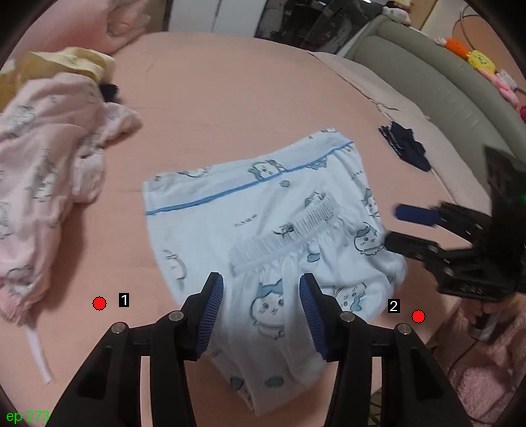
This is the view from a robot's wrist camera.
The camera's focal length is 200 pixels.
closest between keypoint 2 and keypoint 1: keypoint 1
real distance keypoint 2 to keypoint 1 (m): 0.438
